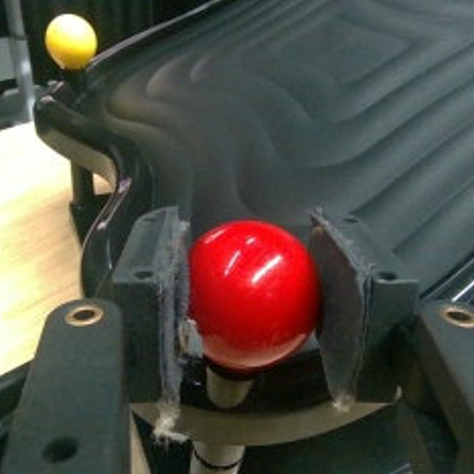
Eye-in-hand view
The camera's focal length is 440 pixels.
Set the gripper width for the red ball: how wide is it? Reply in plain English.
The width across the red ball works out to 2.7cm.
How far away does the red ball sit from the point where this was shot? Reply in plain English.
From the lens, the red ball is about 8.9cm away.
